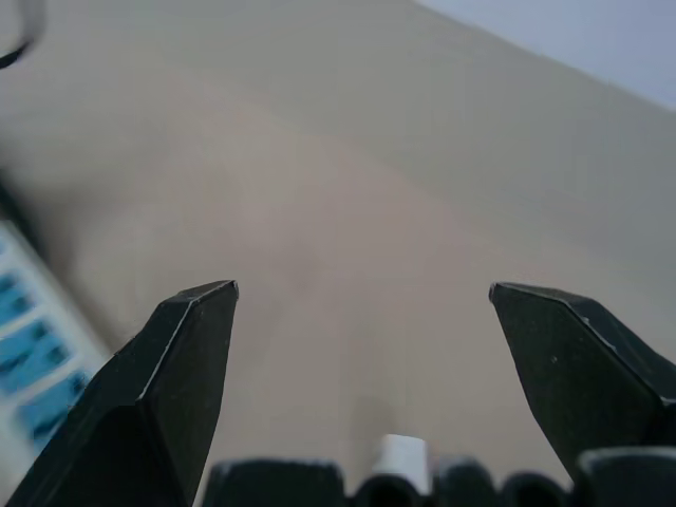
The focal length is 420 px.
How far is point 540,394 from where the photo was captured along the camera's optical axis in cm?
8.3

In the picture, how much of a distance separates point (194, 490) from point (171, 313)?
1.21 inches

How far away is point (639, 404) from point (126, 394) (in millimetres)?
73

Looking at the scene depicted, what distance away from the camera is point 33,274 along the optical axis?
0.248 metres

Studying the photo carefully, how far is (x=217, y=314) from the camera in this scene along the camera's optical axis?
0.287ft

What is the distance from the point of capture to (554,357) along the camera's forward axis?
0.255 ft

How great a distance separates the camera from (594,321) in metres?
0.070

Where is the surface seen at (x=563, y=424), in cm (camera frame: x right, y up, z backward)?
(4.2, -3.1, -7.5)

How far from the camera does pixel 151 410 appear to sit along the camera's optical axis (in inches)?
2.29

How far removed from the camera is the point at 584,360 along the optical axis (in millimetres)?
69

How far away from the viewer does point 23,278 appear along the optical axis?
24.4 cm

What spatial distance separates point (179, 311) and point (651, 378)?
2.93 inches

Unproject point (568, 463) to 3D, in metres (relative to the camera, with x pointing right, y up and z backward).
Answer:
(0.042, -0.038, -0.074)

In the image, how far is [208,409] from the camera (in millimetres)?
79

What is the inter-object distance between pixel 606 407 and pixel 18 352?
10.28 inches

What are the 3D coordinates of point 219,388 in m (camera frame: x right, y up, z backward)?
(-0.024, -0.029, -0.087)

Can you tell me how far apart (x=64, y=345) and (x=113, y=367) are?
0.201 meters

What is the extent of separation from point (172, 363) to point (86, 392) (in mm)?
12
